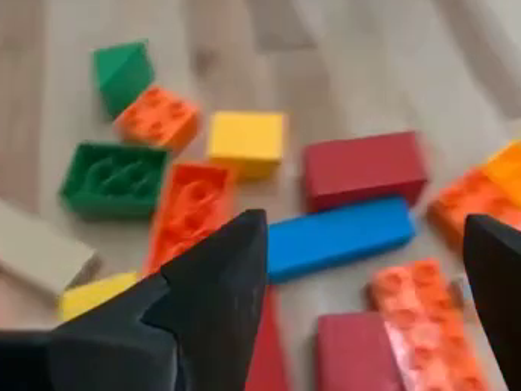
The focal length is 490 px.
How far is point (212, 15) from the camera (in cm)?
33.4
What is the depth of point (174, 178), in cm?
24.1
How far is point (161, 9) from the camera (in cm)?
33.4
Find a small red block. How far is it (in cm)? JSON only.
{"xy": [359, 381], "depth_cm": 18.7}
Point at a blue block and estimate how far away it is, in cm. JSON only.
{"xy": [320, 241], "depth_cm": 23.3}
